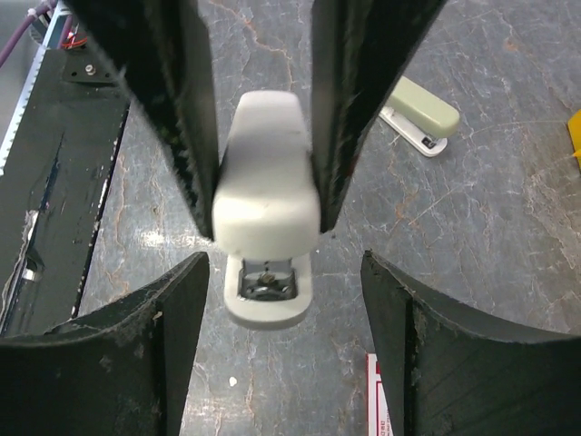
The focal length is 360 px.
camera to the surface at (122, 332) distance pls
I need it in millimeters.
73 millimeters
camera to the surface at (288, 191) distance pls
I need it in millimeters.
88 millimeters
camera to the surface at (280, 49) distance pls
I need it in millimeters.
422 millimeters
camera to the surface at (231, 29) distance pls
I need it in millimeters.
435 millimeters
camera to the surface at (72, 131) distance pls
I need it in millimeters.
389 millimeters
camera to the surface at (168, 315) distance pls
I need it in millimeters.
98 millimeters
